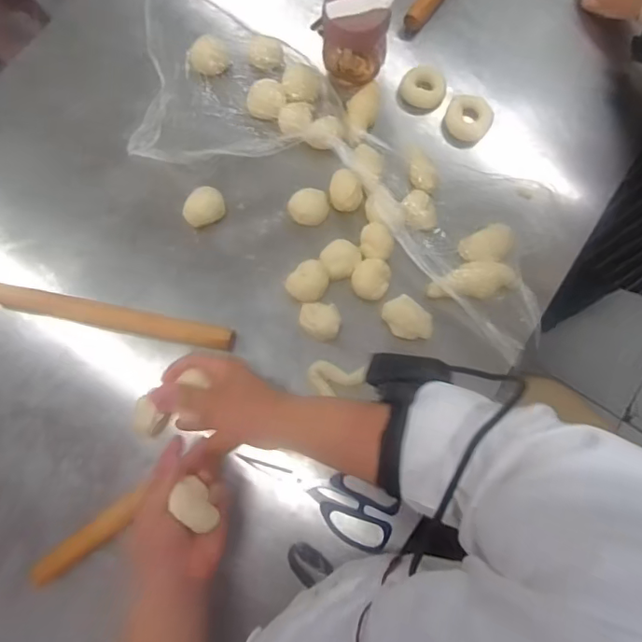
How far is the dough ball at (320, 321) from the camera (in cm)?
63.3
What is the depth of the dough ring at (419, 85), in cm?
70.5
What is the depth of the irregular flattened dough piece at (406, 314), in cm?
63.1
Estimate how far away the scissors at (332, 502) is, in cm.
58.5
